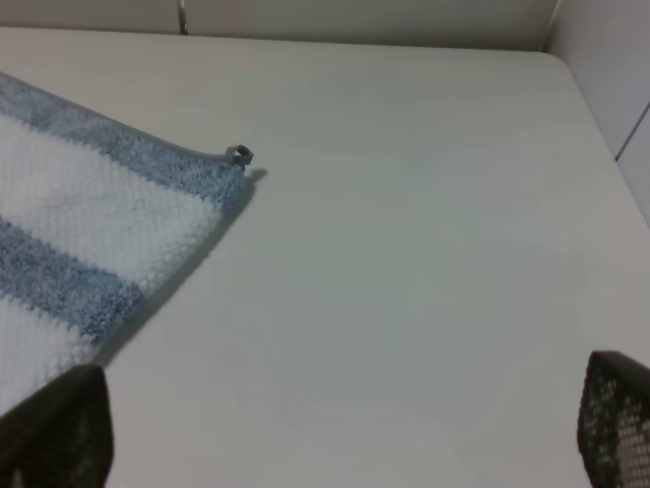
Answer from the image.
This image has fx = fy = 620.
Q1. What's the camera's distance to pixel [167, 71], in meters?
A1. about 0.601 m

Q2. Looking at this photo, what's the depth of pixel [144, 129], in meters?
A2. about 0.545 m

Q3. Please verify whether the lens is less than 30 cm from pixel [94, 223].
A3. no

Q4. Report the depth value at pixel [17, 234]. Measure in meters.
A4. about 0.448 m

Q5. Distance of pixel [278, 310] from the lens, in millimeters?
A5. about 440 mm

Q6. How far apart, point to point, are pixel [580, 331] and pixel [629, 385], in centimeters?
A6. about 36.7 cm

